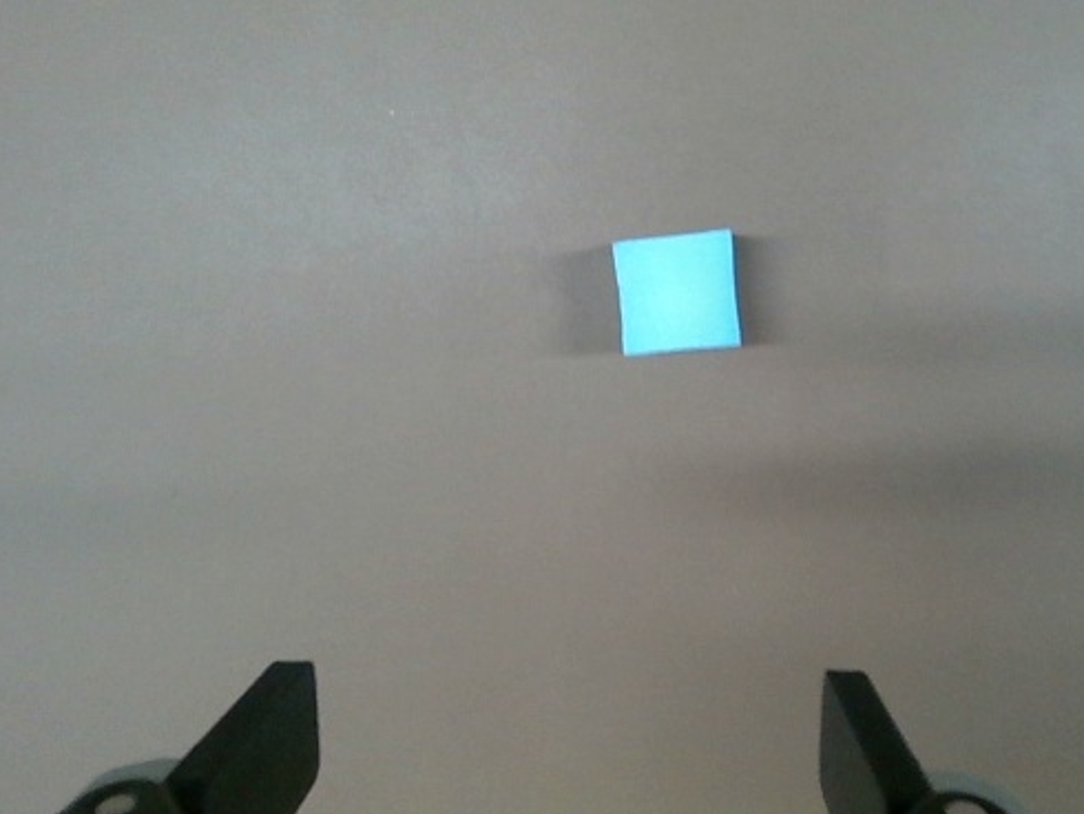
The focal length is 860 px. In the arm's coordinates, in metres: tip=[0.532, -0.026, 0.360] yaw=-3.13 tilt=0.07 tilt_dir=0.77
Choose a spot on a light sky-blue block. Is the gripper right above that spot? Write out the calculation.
Light sky-blue block: at (678, 301)
Where the gripper would land: (637, 419)
Gap right in the picture ≈ 0.024 m
Gap up in the picture ≈ 0.071 m
Picture right, in the arm's axes = (cos(yaw), sin(yaw)) = (cos(-3.13), sin(-3.13)) = (-1.000, -0.012)
Picture up, in the arm's axes = (-sin(yaw), cos(yaw)) = (0.012, -1.000)
Move = gap right × picture right + gap up × picture up = 0.024 × (-1.000, -0.012) + 0.071 × (0.012, -1.000) = (-0.023, -0.071) m
New position = tip + move = (0.532, -0.026) + (-0.023, -0.071) = (0.509, -0.097) m
Length of the move = √((-0.023)² + (-0.071)²) = 0.075 m
Lined up (within 0.02 m)? 0.075 ≥ 0.02, so no
